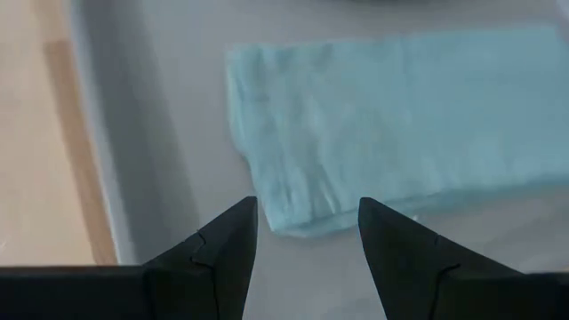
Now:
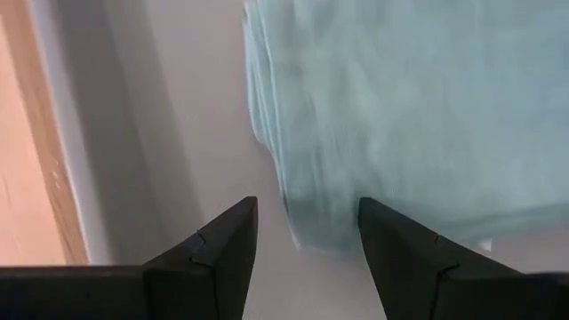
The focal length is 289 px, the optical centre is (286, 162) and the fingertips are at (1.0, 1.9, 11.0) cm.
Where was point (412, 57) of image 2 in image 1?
[350, 86]
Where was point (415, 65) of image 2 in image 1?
[353, 92]
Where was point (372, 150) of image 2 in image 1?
[323, 155]
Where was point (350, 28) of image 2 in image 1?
[304, 68]
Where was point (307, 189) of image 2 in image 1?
[273, 184]
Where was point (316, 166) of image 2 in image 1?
[280, 166]
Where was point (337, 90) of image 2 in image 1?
[295, 112]
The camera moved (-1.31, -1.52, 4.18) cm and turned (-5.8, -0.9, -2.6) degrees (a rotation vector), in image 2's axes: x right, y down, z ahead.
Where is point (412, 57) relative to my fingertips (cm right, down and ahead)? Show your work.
In image 1: (350, 86)
Lens distortion: small
Corrected for the turn = (350, 86) rotated by (5.8, 0.9, 2.6) degrees = (361, 57)
Disparity in x = 361 − 412 = -51 px
Pixels from centre = 361 − 286 = 75 px
Depth = (focal length × move right − pixels from centre × move ahead) ÷ disparity = (289 × (-1.31) − 75 × 4.18) ÷ (-51) = (-378.59 − 313.5) ÷ (-51) = -692.09 ÷ (-51) = 13.6 cm
Right of the camera = (x − centre x) × depth ÷ focal length = (412 − 286) × 13.6 ÷ 289 = 5.9 cm
Down from the camera = (y − centre y) × depth ÷ focal length = (57 − 162) × 13.6 ÷ 289 = -4.9 cm
Offset = (right, down, depth) − fingertips = (5.9, -4.9, 13.6) − (1.0, 1.9, 11.0) = (4.9, -6.8, 2.6) cm
If I closed now, would that point be between the fingertips? no
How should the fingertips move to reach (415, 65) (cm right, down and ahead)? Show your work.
In image 1: (353, 92)
Lens distortion: small
Corrected for the turn = (353, 92) rotated by (5.8, 0.9, 2.6) degrees = (364, 63)
Disparity in x = 364 − 415 = -51 px
Pixels from centre = 364 − 286 = 78 px
Depth = (focal length × move right − pixels from centre × move ahead) ÷ disparity = (289 × (-1.31) − 78 × 4.18) ÷ (-51) = (-378.59 − 326.04) ÷ (-51) = -704.63 ÷ (-51) = 13.8 cm
Right of the camera = (x − centre x) × depth ÷ focal length = (415 − 286) × 13.8 ÷ 289 = 6.2 cm
Down from the camera = (y − centre y) × depth ÷ focal length = (65 − 162) × 13.8 ÷ 289 = -4.6 cm
Offset = (right, down, depth) − fingertips = (6.2, -4.6, 13.8) − (1.0, 1.9, 11.0) = (5.2, -6.5, 2.8) cm
If I closed now, would that point be between the fingertips? no
